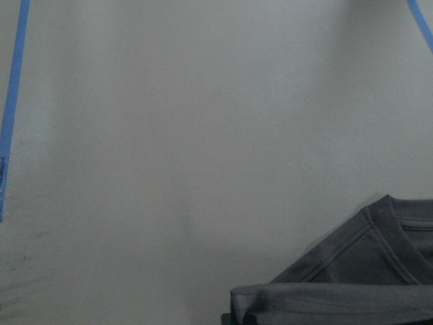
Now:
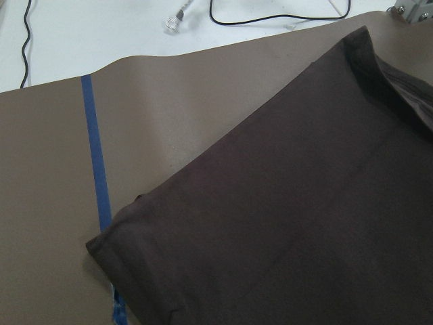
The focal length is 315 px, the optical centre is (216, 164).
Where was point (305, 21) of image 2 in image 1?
out of view
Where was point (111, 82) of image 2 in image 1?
out of view
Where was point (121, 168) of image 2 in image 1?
[37, 75]
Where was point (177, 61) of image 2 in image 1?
out of view
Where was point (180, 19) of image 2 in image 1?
out of view
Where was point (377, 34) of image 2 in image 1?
out of view
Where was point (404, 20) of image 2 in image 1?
out of view
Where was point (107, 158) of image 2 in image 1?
[27, 65]
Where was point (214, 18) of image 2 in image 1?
out of view
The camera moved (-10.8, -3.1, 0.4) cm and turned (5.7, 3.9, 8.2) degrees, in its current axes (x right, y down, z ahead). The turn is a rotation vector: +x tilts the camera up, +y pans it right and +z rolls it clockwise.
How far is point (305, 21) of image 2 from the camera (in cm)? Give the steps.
Same point in image 1: out of view, so can't triangulate
Depth by eye ≈ 53.3 cm
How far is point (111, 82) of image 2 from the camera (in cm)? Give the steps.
Same point in image 1: out of view, so can't triangulate
Depth by eye ≈ 32.5 cm
